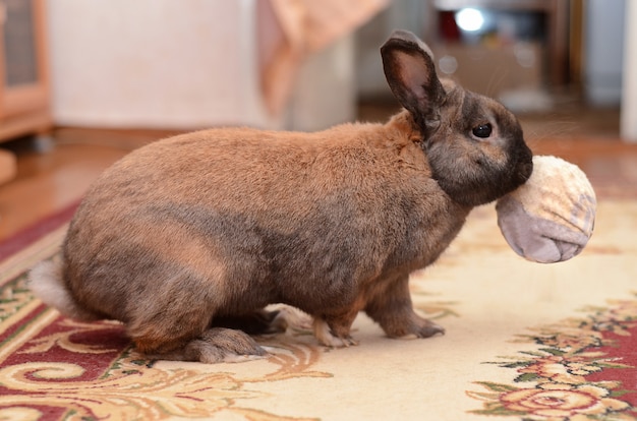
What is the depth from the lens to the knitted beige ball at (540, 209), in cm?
138.8
